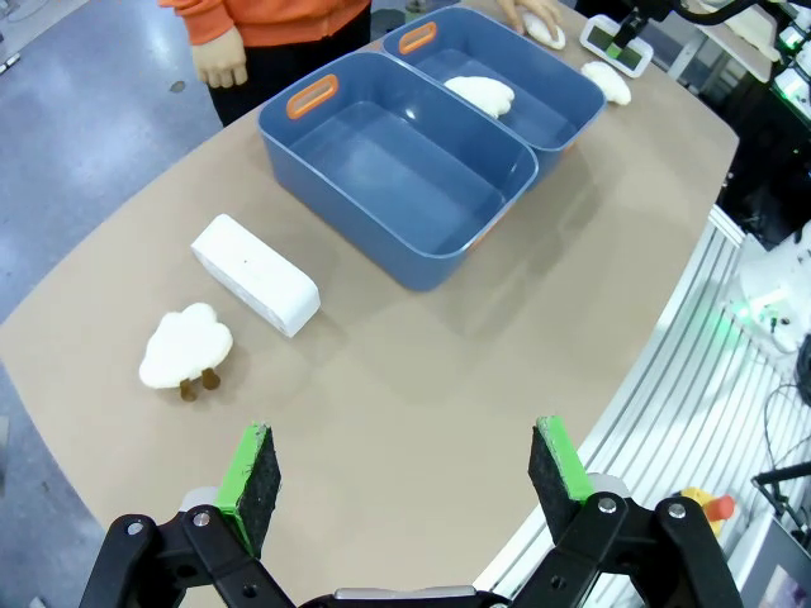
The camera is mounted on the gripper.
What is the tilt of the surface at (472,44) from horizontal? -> 87 degrees.
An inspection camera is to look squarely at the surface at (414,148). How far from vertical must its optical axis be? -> 1 degree.
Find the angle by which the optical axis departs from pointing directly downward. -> 23 degrees.
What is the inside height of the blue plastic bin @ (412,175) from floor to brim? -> 8.6 centimeters.
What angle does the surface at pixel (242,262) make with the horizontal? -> 2 degrees.
